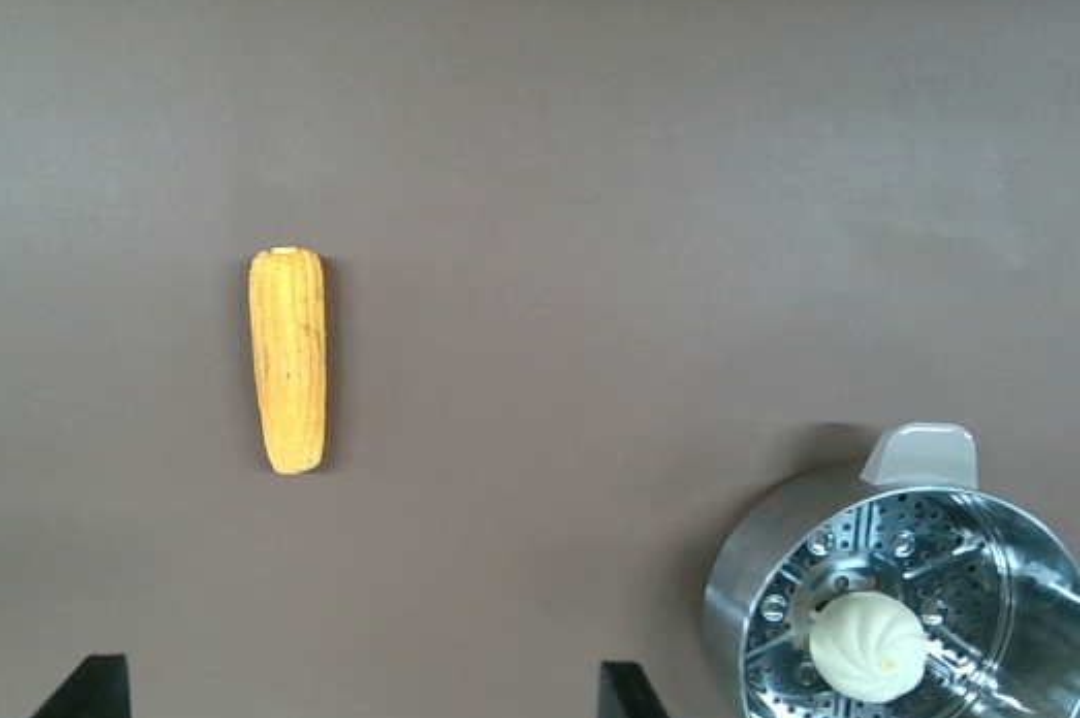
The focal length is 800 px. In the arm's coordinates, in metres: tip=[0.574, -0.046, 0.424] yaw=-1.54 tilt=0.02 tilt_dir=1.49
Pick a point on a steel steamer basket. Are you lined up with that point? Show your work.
Steel steamer basket: at (750, 613)
Going straight down, the gripper lands at: (413, 404)
Offset right in the image ≈ 0.220 m
Offset up in the image ≈ -0.131 m
Image right, in the arm's axes = (cos(yaw), sin(yaw)) = (cos(-1.54), sin(-1.54)) = (0.031, -1.000)
Image up, in the arm's axes = (-sin(yaw), cos(yaw)) = (1.000, 0.031)
Move = offset right * image right + offset up * image up = 0.220 * (0.031, -1.000) + (-0.131) * (1.000, 0.031) = (-0.124, -0.224) m
Goal = tip + move = (0.574, -0.046) + (-0.124, -0.224) = (0.450, -0.270) m
Distance to move = sqrt((-0.124)^2 + (-0.224)^2) = 0.256 m
Lined up (within 0.02 m)? 0.256 >= 0.02, so no
